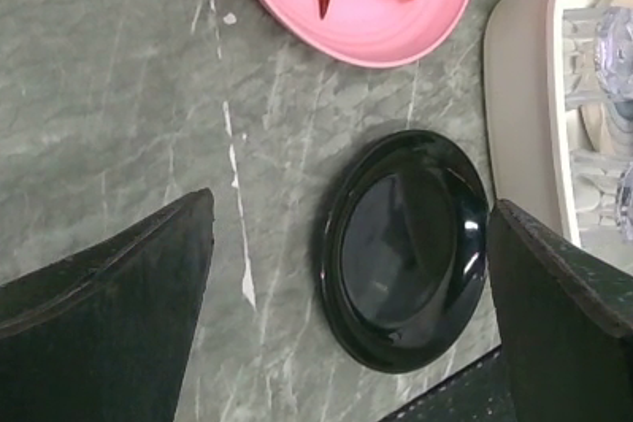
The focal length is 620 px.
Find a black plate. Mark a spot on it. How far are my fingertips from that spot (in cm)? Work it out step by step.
Where the fingertips would meet: at (349, 208), depth ≈ 14.9 cm
Black plate: at (402, 232), depth ≈ 39.5 cm
Ahead = object depth - fingertip depth = 39.5 - 14.9 = 24.6 cm
Right of the fingertips ≈ 2.4 cm
Down from the fingertips ≈ 4.5 cm
Total distance = √(ahead² + right² + down²) = √(24.6² + 2.4² + 4.5²) = 25.1 cm
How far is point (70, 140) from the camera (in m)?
0.268
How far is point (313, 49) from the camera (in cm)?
35.7
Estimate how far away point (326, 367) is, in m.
0.363
